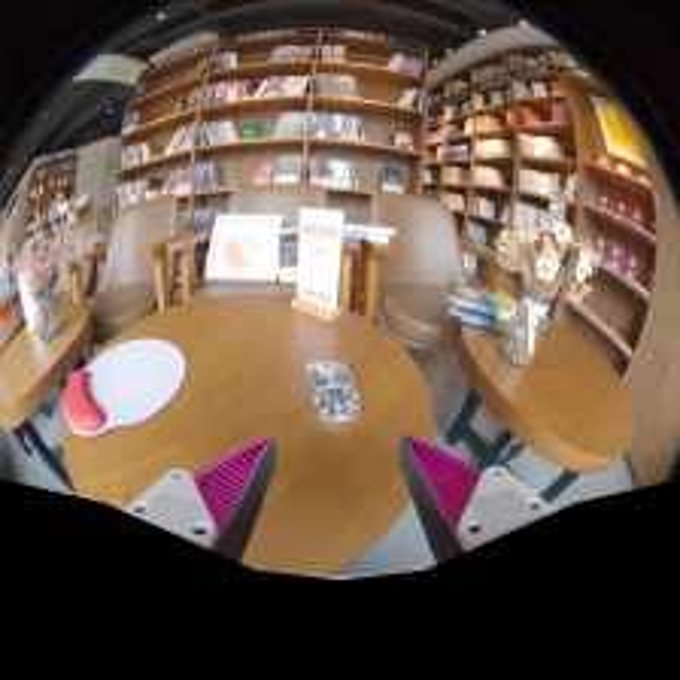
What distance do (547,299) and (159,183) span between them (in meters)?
2.609

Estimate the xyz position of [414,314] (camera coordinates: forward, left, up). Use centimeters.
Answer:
(84.6, -24.2, 8.1)

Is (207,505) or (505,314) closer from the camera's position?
(207,505)

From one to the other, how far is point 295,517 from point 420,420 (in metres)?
0.201

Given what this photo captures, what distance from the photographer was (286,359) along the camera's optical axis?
416 millimetres

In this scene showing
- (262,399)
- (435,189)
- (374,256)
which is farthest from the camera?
(435,189)

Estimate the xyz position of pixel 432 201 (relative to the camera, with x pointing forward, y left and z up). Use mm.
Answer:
(1113, -448, 666)

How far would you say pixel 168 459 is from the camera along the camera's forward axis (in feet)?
0.746

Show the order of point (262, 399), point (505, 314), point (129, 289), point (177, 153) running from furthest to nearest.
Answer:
point (177, 153) → point (129, 289) → point (505, 314) → point (262, 399)

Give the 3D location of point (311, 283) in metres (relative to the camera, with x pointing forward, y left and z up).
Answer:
(0.549, 0.061, 0.116)

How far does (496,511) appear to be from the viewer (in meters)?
0.066

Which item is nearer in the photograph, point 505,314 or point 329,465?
point 329,465

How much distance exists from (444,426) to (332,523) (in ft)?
3.236

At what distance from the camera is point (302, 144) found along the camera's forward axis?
1607 millimetres

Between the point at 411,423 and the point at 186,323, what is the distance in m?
0.462

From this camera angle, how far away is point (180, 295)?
1057 millimetres

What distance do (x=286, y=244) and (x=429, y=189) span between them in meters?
3.744

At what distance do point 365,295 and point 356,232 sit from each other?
0.219 m

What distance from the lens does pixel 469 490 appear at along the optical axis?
0.087 metres

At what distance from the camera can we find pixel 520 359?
44.7 cm

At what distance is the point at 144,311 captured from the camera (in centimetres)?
77.3

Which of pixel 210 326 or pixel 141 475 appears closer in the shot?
pixel 141 475

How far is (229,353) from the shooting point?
1.358 ft
